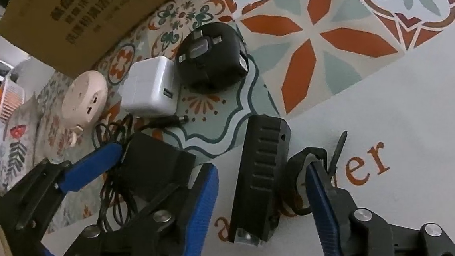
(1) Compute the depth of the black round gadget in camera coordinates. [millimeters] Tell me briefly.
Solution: Around 156 millimetres.
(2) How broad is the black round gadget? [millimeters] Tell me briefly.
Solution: Approximately 50 millimetres.
